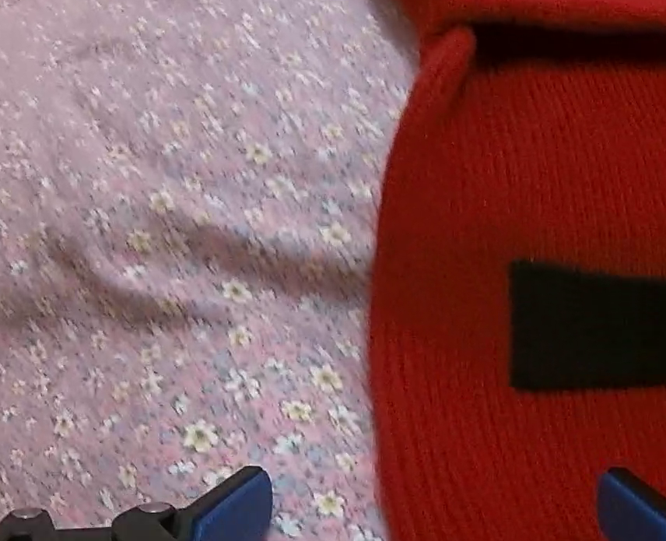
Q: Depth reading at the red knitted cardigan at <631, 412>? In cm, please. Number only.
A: 18.3
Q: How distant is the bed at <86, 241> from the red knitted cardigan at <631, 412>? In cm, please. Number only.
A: 21.9
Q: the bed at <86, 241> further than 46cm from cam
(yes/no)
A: No.
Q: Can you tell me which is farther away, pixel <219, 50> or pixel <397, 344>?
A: pixel <219, 50>
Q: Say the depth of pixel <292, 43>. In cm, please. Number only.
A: 29.2
